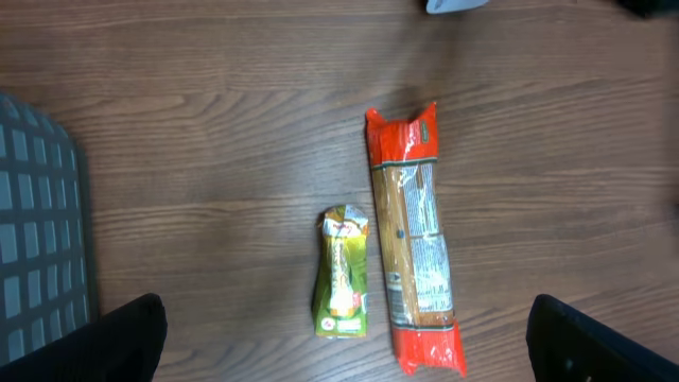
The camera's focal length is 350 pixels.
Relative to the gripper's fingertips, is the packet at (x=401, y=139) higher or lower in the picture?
higher

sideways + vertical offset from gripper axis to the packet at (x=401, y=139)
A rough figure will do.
6 centimeters right, 4 centimeters down

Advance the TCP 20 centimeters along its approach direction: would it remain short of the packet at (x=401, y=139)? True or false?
true

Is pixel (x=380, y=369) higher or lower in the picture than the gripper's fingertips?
lower

